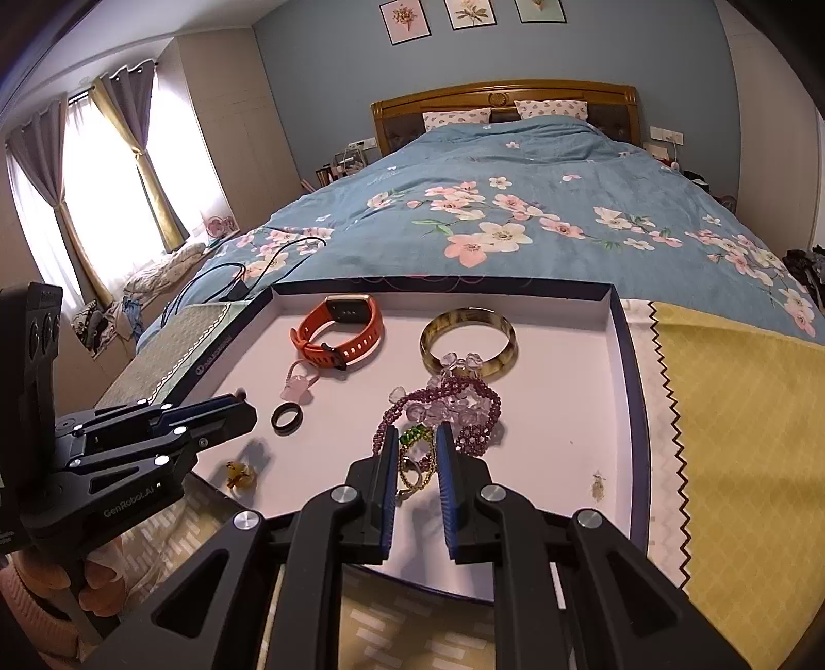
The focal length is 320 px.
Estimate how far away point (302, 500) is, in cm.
14.7
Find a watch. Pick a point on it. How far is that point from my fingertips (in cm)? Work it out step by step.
Where the fingertips would meet: pixel (416, 444), depth ≈ 12.9 cm
Watch: pixel (336, 308), depth ≈ 24.3 cm
Ahead = object depth − fingertip depth = 24.3 − 12.9 = 11.4 cm
Right of the fingertips ≈ -6.2 cm
Down from the fingertips ≈ -7.5 cm
Total distance = √(ahead² + right² + down²) = √(11.4² + (-6.2)² + (-7.5)²) = 15.0 cm
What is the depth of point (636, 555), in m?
0.047
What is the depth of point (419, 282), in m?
0.229
